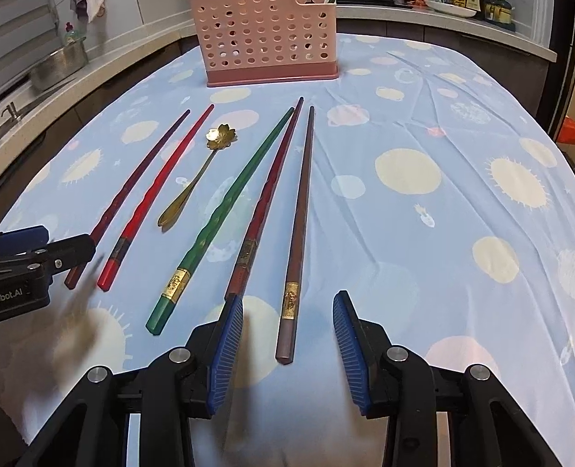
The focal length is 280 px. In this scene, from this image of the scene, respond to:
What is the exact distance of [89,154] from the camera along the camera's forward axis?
0.279 meters

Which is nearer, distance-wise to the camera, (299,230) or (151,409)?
(151,409)

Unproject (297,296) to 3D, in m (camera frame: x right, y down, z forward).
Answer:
(0.005, 0.031, 0.138)

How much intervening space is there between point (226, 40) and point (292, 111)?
0.513ft

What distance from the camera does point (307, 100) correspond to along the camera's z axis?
28.6 centimetres

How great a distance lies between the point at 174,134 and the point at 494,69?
3.267 ft

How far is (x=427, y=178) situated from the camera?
188 mm

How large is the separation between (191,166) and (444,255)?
20.0cm

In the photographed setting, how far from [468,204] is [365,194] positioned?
2.98 inches

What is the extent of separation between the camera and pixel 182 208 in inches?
7.54

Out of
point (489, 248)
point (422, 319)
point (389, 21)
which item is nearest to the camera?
point (422, 319)

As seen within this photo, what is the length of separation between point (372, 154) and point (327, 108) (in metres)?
0.092

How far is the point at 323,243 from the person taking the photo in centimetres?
16.0

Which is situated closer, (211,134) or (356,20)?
(211,134)

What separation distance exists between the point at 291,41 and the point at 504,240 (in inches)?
12.56

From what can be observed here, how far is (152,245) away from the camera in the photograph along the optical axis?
0.172m

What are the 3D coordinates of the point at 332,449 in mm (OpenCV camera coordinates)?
(18, 88, 90)

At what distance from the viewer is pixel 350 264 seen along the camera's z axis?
15.0cm

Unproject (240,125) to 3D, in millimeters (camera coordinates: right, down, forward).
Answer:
(-45, -105, 262)

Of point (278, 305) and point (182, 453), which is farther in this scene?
point (278, 305)

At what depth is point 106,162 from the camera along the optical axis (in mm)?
256

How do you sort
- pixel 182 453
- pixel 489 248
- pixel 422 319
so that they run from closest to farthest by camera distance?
pixel 182 453
pixel 422 319
pixel 489 248

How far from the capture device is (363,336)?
0.090 meters
